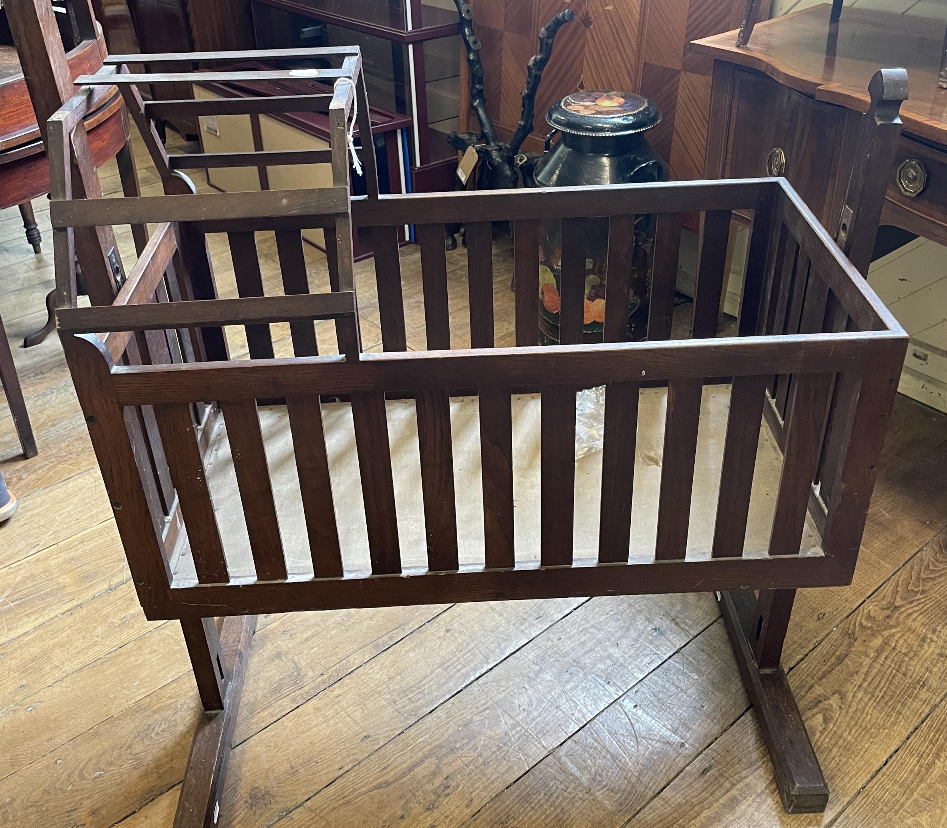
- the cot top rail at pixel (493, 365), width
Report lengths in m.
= 0.04
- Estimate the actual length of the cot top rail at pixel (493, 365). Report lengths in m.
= 0.86
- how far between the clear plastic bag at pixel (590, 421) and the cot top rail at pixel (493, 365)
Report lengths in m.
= 0.59
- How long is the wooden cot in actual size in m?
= 0.95
